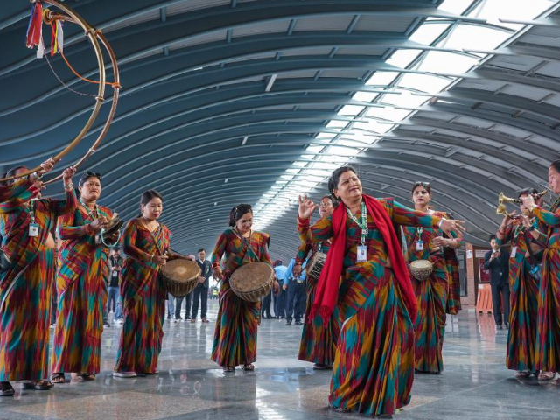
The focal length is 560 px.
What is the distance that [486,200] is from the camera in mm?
29836

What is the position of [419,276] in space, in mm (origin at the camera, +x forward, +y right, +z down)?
(5899, 1457, 700)

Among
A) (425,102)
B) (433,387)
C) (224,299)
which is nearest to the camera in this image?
(433,387)

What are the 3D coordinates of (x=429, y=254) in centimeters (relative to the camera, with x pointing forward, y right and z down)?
(615, 162, 48)

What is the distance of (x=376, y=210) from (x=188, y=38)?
31.2ft

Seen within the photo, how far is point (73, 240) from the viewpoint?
5329 mm

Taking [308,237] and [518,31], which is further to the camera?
[518,31]

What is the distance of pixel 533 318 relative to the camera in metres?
5.56

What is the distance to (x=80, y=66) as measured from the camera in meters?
11.8

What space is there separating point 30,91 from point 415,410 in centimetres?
1063

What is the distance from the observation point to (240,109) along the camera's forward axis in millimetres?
19671

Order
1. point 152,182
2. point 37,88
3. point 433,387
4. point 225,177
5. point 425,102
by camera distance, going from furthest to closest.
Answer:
point 225,177 → point 152,182 → point 425,102 → point 37,88 → point 433,387

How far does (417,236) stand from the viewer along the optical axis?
6284 mm

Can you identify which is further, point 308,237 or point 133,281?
point 133,281

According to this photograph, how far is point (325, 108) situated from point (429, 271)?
689 inches

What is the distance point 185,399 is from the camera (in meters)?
4.29

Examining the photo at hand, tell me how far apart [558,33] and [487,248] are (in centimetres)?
1894

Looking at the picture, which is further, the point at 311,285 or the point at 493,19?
the point at 493,19

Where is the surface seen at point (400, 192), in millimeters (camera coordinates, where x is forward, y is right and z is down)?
(35384, 7542, -1126)

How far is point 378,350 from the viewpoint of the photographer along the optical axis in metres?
3.76

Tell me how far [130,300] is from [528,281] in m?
4.05

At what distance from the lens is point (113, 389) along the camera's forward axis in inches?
187

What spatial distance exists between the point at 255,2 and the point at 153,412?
10.8 metres
